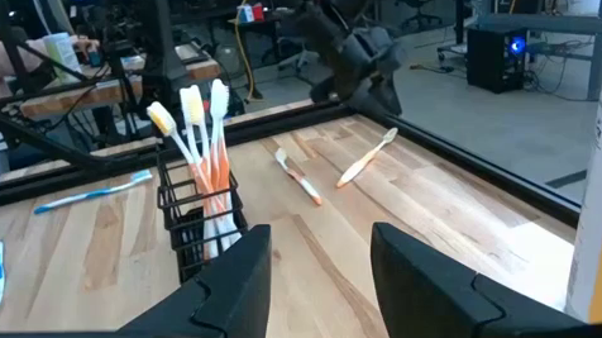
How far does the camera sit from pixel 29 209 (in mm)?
639

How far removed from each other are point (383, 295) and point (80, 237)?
1.788 ft

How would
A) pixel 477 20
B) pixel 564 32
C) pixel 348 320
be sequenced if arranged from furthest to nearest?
pixel 477 20, pixel 564 32, pixel 348 320

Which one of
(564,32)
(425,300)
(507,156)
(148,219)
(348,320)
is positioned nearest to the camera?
(425,300)

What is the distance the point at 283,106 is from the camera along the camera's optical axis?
2.939ft

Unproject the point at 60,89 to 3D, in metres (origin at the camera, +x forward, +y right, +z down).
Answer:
(1.619, -0.973, -0.321)

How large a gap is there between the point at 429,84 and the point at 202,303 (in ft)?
12.810

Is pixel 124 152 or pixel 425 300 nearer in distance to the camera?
pixel 425 300

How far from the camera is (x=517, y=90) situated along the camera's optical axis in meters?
3.213

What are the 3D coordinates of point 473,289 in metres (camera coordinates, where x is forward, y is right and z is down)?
(0.068, 0.029, 0.020)

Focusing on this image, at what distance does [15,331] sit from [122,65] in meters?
1.381

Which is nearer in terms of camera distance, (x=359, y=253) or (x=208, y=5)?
(x=359, y=253)

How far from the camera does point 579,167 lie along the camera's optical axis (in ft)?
6.806

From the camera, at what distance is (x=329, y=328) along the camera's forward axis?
333mm

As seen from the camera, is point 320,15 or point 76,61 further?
point 76,61

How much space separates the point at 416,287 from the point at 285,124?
0.721m

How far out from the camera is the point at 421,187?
519 mm

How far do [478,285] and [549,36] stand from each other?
3.881 metres

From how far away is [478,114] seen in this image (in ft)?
9.453

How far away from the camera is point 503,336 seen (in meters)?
0.053

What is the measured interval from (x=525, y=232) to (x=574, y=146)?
7.501ft

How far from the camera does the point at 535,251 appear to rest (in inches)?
14.99

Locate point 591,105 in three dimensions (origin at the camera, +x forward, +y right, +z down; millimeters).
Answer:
(2745, 1923, -418)
